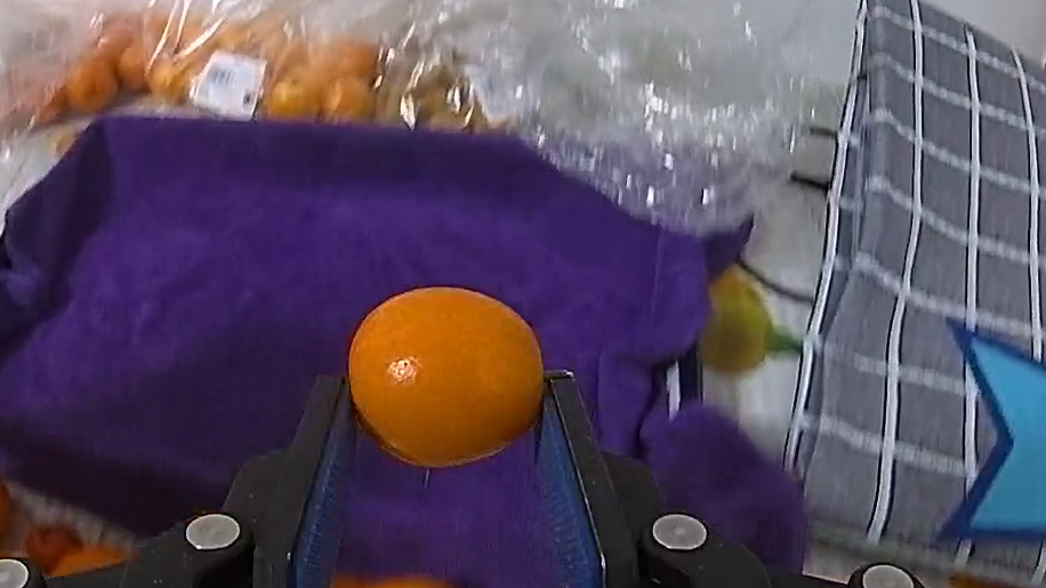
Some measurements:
<question>Jaw opening for the larger yellow-orange fruit @ <447, 378> in centimetres? Just the number.</question>
<answer>3.2</answer>
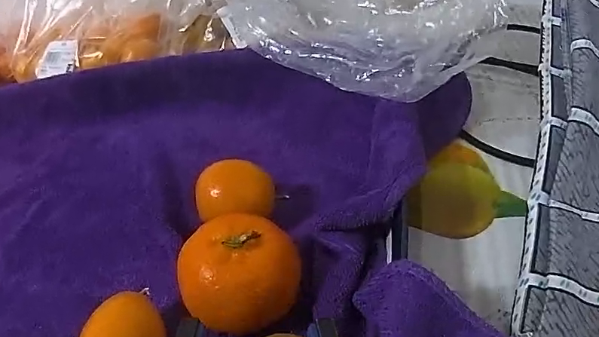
<question>Jaw opening for the large orange @ <236, 268> in centimetres? Just the number.</question>
<answer>4.2</answer>
